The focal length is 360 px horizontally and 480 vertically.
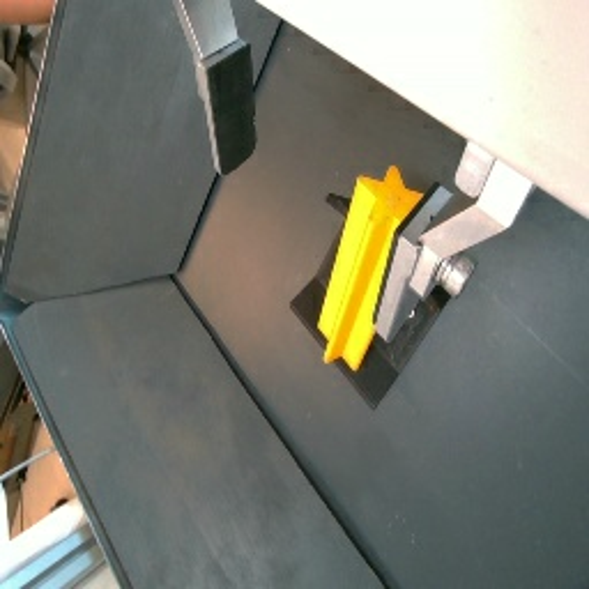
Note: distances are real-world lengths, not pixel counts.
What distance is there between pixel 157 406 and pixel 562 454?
16.83 inches

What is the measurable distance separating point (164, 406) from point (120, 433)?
2.21 inches

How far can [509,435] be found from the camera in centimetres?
32.6

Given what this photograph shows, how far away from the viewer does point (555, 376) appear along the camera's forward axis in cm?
30.5

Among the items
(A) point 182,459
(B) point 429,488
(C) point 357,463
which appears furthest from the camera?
(A) point 182,459

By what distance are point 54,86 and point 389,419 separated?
467mm

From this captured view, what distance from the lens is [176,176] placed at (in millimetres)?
459

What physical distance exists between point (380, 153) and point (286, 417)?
0.840 feet

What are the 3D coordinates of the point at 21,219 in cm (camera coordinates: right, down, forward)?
(-34.1, -7.2, 45.6)

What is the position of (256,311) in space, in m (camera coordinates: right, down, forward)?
(-0.040, 0.017, 0.456)

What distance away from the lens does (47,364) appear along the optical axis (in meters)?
0.468

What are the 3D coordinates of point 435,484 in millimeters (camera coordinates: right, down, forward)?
(150, 145, 362)

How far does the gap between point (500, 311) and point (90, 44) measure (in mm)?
471

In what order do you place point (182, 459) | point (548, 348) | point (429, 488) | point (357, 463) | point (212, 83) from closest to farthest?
point (212, 83), point (548, 348), point (429, 488), point (357, 463), point (182, 459)

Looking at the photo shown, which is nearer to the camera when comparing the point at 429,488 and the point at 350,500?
the point at 429,488

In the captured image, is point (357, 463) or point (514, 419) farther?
point (357, 463)

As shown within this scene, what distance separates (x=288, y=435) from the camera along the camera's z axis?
44.6 centimetres

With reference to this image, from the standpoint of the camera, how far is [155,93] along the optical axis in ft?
1.373

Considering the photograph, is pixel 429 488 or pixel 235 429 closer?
pixel 429 488

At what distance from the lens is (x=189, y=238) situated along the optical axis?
0.495 metres

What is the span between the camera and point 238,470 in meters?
0.426

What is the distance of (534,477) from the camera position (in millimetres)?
318

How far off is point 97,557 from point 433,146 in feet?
1.695
